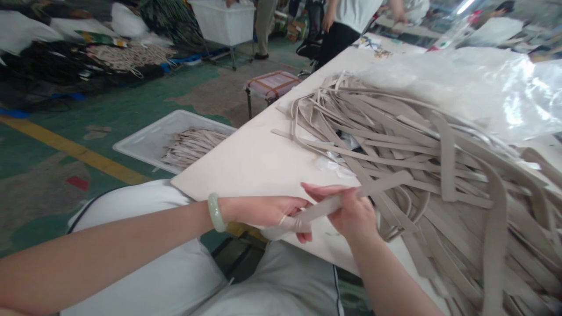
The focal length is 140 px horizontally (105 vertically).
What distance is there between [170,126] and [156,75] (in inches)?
60.29

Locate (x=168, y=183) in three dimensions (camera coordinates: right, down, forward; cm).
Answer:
(-25.1, 7.0, 30.4)

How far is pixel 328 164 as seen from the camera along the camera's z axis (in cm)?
38.2

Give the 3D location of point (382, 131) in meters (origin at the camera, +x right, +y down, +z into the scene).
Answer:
(0.285, -0.109, 0.393)

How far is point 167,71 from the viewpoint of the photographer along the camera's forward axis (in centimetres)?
179.3

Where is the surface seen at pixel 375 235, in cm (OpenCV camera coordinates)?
(13.7, 14.8, 20.3)

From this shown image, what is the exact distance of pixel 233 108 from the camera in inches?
61.51

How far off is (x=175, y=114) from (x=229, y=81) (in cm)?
150.7

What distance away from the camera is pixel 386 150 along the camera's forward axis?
1.252 feet

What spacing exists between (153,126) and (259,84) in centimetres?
166.8

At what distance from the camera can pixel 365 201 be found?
0.212 meters

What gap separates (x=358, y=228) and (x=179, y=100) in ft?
6.777

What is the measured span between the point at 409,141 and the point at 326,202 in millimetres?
313

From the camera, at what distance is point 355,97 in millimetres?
438

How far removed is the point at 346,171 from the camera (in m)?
0.376

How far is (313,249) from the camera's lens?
0.267m

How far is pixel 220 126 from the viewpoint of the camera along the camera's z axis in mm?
1016

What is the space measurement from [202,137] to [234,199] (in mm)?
882
